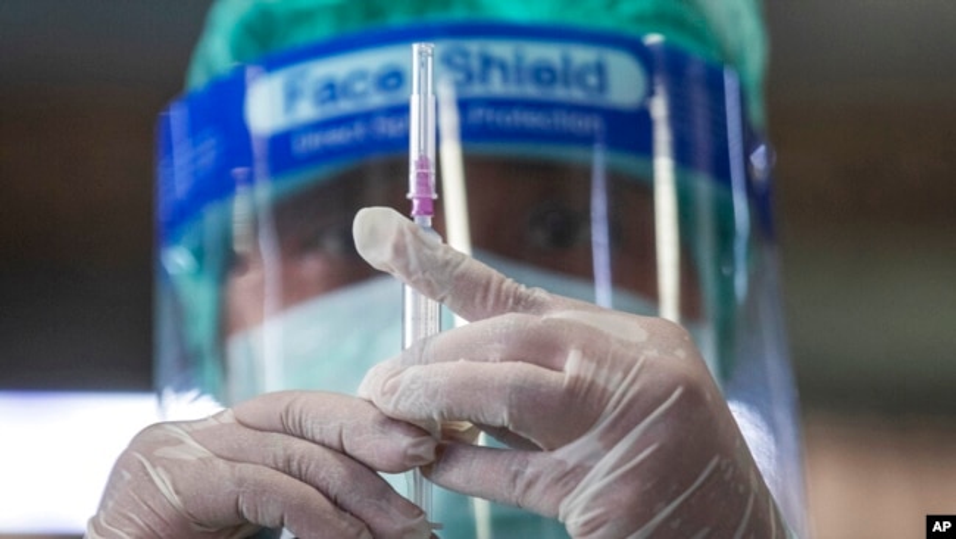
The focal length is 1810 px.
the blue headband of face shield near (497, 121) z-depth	63.1 centimeters
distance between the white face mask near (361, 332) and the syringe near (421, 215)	11.2 centimeters
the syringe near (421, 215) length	13.8 centimeters
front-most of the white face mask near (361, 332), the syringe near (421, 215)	the syringe
